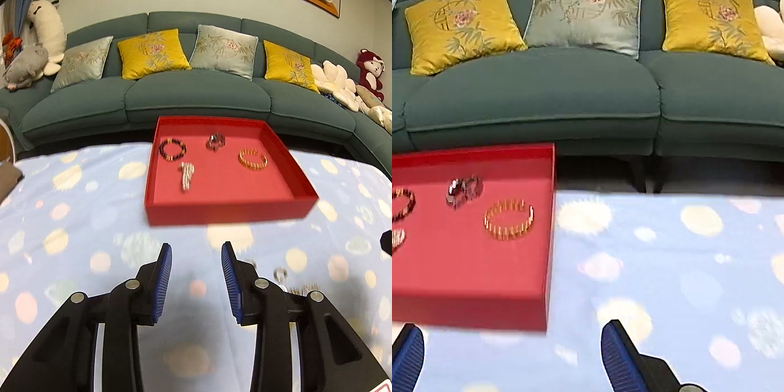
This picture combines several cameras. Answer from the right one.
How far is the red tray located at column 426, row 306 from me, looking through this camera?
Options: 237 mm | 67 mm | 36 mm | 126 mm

237 mm

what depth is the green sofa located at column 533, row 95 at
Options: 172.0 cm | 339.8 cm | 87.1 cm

87.1 cm

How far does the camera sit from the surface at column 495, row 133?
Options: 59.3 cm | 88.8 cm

88.8 cm

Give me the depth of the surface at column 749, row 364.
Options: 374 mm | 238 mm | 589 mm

238 mm

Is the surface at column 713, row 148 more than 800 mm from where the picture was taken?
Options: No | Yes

Yes

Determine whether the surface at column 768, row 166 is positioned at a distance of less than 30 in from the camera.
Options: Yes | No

No

